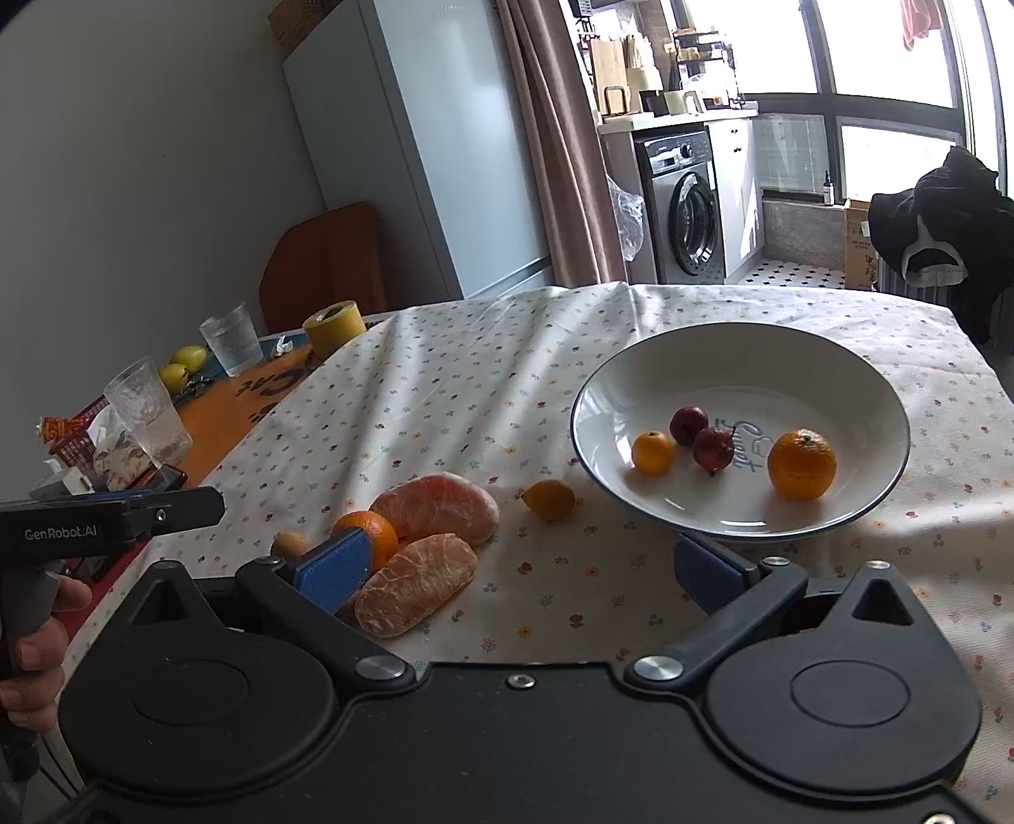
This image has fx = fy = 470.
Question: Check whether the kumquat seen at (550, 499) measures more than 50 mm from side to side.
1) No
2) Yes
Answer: 1

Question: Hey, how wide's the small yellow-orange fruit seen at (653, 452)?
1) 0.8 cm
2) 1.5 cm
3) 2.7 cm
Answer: 3

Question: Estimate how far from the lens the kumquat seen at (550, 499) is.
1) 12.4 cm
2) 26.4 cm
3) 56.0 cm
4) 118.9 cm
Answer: 2

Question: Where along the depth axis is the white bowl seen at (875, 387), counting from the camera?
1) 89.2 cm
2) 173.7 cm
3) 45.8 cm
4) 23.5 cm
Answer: 4

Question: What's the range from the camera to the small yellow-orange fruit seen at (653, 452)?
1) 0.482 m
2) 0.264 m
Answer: 2

